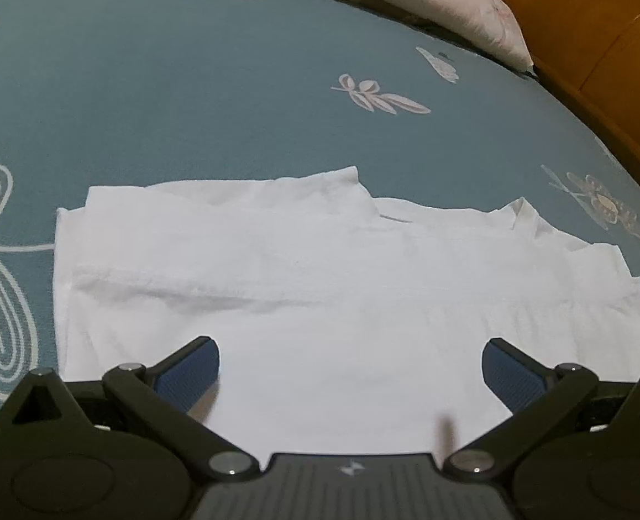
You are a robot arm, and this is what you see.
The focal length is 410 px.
Input: please estimate depth for the spot at pixel column 362, row 474
I need it in cm. Digits only.
Output: 6.0
Input: Verify: the spot at pixel column 515, row 93 has smaller depth from the camera than the spot at pixel column 302, row 8.
Output: No
Input: Which is the closer of the two, the spot at pixel column 613, row 54 or the spot at pixel column 436, row 61?
Output: spot at pixel column 436, row 61
